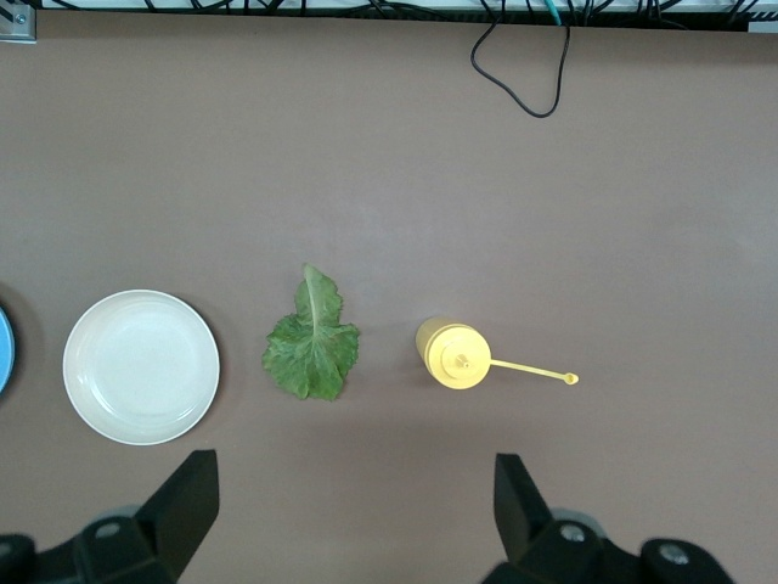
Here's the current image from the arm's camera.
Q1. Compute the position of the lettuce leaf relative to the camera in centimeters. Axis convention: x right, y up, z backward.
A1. (-10.2, -7.6, -60.0)

